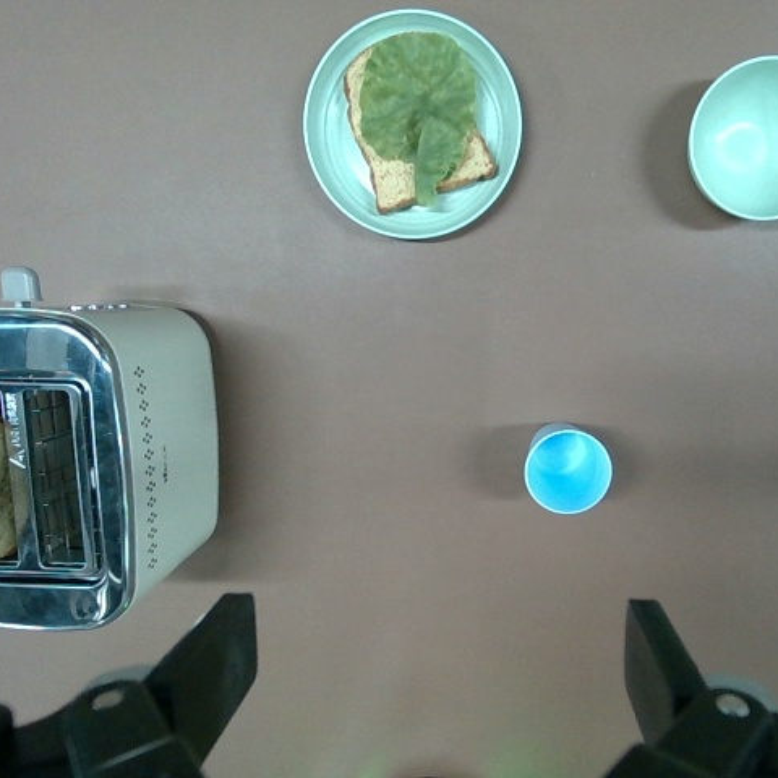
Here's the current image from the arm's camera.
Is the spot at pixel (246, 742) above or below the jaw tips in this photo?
below
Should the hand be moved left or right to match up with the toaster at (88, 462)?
left
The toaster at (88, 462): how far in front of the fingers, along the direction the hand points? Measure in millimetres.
299 millimetres
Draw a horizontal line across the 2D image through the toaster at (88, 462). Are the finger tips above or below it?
below
